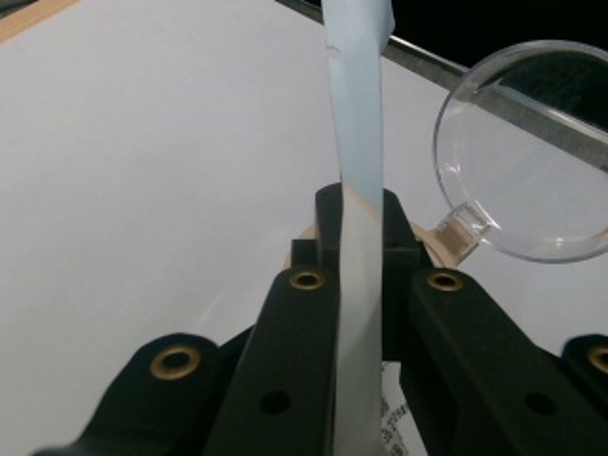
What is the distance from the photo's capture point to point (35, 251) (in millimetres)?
251

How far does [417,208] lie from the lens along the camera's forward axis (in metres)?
0.31

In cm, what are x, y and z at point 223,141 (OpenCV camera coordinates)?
(-6.0, -6.5, 31.4)

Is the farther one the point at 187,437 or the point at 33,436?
the point at 33,436

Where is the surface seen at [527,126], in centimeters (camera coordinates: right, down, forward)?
(8.6, -3.9, 15.5)

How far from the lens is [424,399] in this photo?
0.07 metres

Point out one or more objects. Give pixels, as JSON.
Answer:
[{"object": "clear plastic scoop", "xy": [553, 151]}]

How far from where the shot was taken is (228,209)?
285mm

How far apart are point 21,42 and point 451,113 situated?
1.128 ft

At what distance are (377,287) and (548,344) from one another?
0.25 meters

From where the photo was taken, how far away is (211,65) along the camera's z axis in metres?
0.35

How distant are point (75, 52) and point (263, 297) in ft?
0.84

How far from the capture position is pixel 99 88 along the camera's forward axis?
322 millimetres

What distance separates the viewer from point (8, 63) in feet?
1.05

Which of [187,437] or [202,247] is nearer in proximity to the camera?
[187,437]

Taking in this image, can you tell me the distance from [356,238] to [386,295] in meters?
0.01

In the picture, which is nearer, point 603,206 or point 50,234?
point 603,206

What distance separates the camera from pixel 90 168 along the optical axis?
0.938ft
